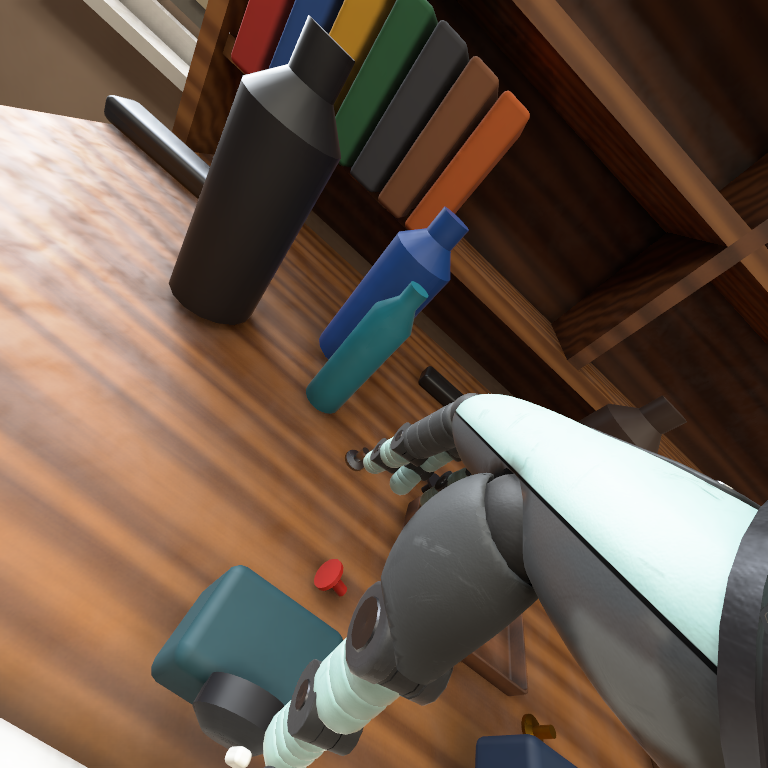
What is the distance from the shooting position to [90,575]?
220 mm

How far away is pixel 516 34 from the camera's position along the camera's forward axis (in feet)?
1.705

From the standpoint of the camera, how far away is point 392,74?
0.477m

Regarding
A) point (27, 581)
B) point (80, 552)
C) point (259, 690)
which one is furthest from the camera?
point (80, 552)

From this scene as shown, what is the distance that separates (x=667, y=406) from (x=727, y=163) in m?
0.521

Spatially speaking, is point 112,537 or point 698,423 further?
point 698,423

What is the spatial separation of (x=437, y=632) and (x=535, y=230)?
84.8 cm

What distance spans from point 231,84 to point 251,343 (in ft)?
1.754

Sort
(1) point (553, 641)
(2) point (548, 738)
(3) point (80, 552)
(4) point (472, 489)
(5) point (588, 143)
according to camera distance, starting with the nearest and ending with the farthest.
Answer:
(4) point (472, 489) < (3) point (80, 552) < (2) point (548, 738) < (1) point (553, 641) < (5) point (588, 143)

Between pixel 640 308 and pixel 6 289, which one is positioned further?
pixel 640 308

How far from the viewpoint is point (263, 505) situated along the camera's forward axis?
31.9cm

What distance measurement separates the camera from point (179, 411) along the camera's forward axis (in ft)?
1.062

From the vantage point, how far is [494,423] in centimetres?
9.3

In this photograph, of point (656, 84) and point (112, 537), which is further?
point (656, 84)

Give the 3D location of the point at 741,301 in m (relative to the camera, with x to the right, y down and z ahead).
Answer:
(0.687, -0.159, 0.652)

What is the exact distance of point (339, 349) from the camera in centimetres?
39.9

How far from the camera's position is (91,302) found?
33.5 cm

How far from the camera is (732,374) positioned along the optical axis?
784mm

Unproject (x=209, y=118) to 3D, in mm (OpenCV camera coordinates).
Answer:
(-324, -493, 631)

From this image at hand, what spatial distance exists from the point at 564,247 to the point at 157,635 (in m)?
0.894

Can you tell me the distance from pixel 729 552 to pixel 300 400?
41.7 centimetres

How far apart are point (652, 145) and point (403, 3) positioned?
388 millimetres

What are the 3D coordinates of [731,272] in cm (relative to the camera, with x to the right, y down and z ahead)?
(59.1, -19.0, 57.7)
